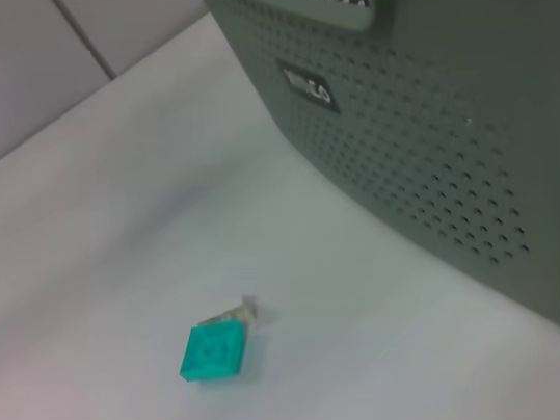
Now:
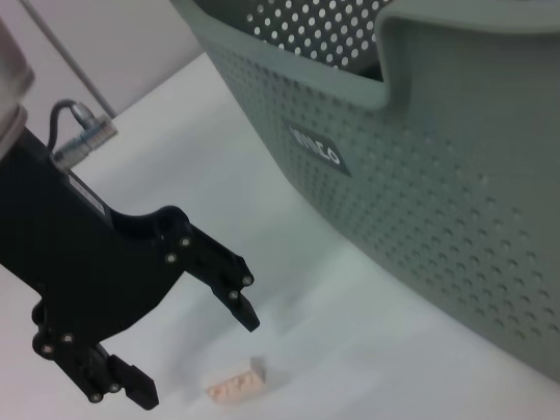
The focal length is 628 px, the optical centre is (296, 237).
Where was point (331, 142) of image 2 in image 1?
[323, 79]
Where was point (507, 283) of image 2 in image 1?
[482, 206]
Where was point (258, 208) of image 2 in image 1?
[252, 160]
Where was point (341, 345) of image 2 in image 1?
[329, 283]
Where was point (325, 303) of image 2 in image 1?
[315, 245]
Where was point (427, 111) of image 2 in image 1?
[410, 32]
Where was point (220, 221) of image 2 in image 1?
[215, 173]
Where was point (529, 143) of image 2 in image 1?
[499, 54]
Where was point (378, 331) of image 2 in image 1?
[364, 269]
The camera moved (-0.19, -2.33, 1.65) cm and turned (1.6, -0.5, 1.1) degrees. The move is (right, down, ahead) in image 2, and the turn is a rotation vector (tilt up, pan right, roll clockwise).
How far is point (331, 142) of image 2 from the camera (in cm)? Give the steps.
Same point in image 1: (323, 79)
Lens distortion: small
Without the rotation = (323, 79) rotated by (-1.6, 0.5, -1.1) degrees = (325, 97)
Shift in y = 97 - 142 = -45 px
Pixels from centre = 97 - 237 = -140 px
Depth = (focal length * move down - pixels from centre * move ahead) / shift = (628 * (-2.33) - (-140) * 1.65) / (-45) = (-1463.24 - (-231)) / (-45) = -1232.24 / (-45) = 27.4 cm
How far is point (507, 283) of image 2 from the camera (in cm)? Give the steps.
Same point in image 1: (482, 206)
Lens distortion: small
Without the rotation = (482, 206) rotated by (-1.6, 0.5, -1.1) degrees = (487, 220)
Shift in y = 220 - 283 = -63 px
Pixels from centre = 220 - 237 = -17 px
Depth = (focal length * move down - pixels from centre * move ahead) / shift = (628 * (-2.33) - (-17) * 1.65) / (-63) = (-1463.24 - (-28.05)) / (-63) = -1435.19 / (-63) = 22.8 cm
